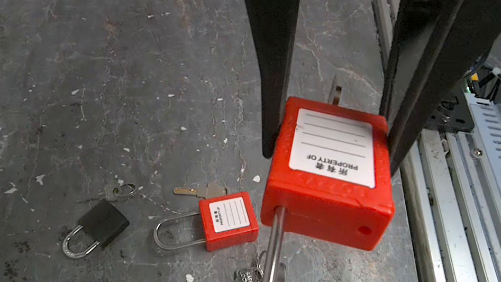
Leaving out the nearer of the key seen at <212, 191> and the red padlock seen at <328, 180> to the camera, is the red padlock the one left?
(1) yes
(2) no
(2)
In a left-right flipped copy of this picture, which side would the key seen at <212, 191> be on relative to the red padlock, left or right?
(1) right
(2) left
(1)
If they were matching objects, which would take up more pixels in this wrist-camera shot, the key seen at <212, 191> or the red padlock?
(1) the key
(2) the red padlock
(2)
Compared with the spot now at the image centre, does the red padlock slip out of the picture earlier or later when the camera turns left?
(1) later
(2) earlier
(2)
